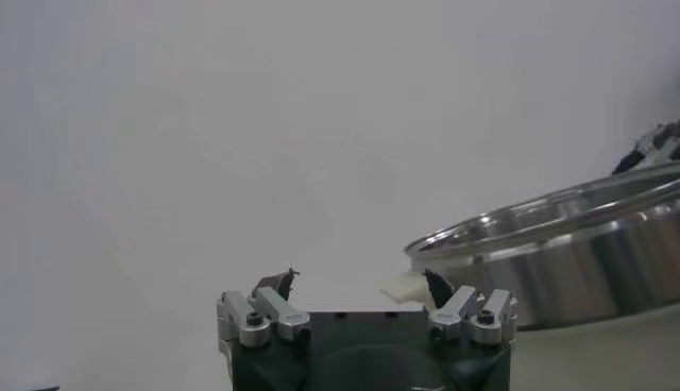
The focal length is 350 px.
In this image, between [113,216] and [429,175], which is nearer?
[113,216]

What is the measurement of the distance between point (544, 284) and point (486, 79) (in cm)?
62.1

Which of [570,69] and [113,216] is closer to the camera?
[113,216]

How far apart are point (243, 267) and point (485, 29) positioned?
720mm

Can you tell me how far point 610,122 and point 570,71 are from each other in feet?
0.494

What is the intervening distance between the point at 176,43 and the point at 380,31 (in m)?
0.403

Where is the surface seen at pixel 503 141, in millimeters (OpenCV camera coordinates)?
(350, -119, 755)

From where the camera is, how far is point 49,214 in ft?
1.968

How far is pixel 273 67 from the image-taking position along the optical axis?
0.683 m

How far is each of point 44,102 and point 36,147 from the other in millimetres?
79

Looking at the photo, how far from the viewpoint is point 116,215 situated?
62.0 centimetres

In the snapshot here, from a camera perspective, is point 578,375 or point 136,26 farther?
point 136,26

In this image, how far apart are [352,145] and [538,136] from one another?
420mm

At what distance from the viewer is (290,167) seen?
680 mm

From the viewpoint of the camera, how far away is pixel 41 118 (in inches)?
23.71

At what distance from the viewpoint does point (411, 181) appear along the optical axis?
718mm

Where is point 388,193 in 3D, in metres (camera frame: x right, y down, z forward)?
(0.094, -0.006, 0.709)

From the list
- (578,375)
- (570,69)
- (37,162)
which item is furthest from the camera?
(570,69)

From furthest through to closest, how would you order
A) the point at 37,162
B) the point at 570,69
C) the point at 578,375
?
the point at 570,69
the point at 37,162
the point at 578,375

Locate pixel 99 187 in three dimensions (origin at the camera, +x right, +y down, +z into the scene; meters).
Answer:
(-0.431, -0.017, 0.616)

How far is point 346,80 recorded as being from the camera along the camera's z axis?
0.709 m

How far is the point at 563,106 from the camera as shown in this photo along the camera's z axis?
30.94 inches

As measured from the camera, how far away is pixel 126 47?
2.076 feet
